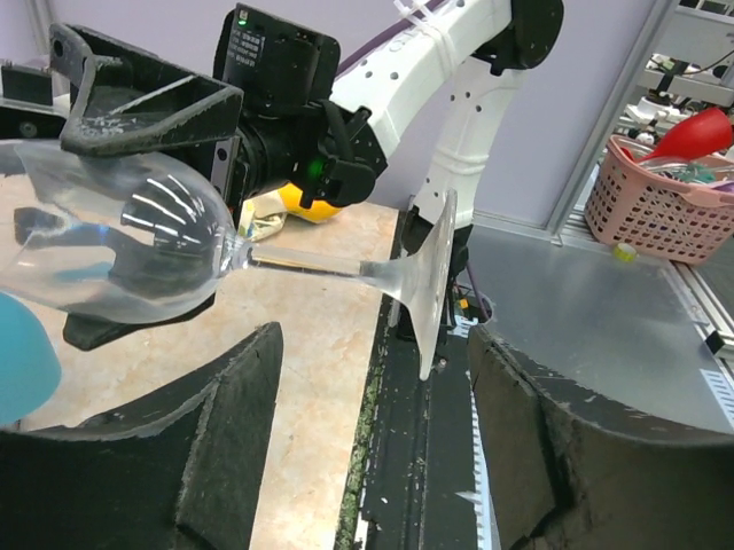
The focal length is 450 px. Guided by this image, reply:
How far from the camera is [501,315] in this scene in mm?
673

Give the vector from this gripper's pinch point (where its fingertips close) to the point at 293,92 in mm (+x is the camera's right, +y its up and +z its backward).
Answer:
(-51, 134, -129)

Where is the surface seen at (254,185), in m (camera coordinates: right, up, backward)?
(-0.074, 0.057, -0.280)

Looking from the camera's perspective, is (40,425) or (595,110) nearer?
(40,425)

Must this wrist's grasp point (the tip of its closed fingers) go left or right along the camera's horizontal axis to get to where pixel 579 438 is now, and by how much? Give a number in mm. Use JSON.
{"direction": "right", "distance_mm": 30}

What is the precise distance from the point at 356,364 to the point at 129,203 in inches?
17.29

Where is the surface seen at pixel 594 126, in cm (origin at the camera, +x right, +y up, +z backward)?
(38.7, 26.1, -77.5)

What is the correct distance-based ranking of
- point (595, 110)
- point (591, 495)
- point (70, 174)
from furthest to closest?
point (595, 110), point (70, 174), point (591, 495)

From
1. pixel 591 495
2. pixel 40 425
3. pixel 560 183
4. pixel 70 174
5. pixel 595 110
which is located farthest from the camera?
pixel 560 183

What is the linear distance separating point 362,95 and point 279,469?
352mm

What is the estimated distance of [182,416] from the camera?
0.075 metres

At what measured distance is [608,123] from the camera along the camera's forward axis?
2.506ft

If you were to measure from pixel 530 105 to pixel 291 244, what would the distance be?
47.8 cm

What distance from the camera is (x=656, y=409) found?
0.577 meters

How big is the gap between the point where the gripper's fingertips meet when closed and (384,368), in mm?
420

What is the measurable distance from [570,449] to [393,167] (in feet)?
2.815

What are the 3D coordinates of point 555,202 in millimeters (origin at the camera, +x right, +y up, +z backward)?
(359, 145, -876)

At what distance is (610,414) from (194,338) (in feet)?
1.760

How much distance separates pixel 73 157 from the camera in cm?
14.1

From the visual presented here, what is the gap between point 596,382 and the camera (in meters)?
0.598

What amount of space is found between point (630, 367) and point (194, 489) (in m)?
0.688

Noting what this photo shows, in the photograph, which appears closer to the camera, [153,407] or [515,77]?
[153,407]

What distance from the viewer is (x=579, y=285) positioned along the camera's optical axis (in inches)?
30.38

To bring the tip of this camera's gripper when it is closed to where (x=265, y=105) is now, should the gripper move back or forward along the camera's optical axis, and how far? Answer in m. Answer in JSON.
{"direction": "forward", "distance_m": 0.126}

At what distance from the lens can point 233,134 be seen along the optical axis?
8.09 inches

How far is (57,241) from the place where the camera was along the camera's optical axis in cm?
13.9
